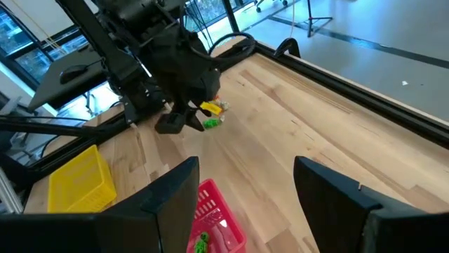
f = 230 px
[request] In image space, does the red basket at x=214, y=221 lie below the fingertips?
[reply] Yes.
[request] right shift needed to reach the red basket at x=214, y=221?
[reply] No.
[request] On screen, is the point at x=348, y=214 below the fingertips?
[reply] Yes.
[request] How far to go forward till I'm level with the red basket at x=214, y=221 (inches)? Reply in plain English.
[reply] Looking down the gripper's axis, the fingertips are behind the red basket at x=214, y=221 by 6.9 in.
